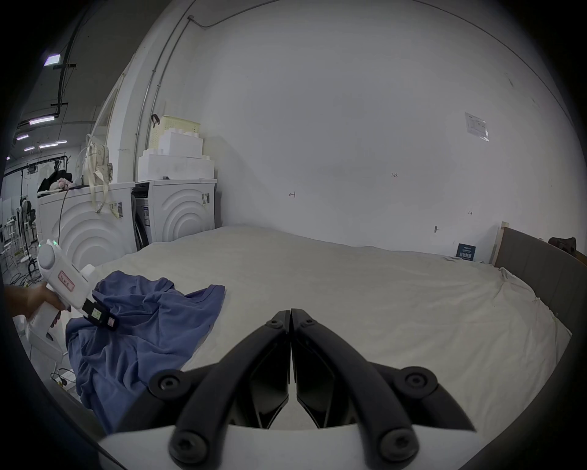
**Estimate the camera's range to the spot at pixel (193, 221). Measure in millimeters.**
1072 millimeters

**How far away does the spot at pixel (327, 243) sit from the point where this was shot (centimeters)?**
103.0 centimeters

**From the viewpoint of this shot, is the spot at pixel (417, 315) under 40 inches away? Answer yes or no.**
yes

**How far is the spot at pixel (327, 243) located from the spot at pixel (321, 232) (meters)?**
0.134 meters

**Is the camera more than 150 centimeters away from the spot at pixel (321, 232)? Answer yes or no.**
no

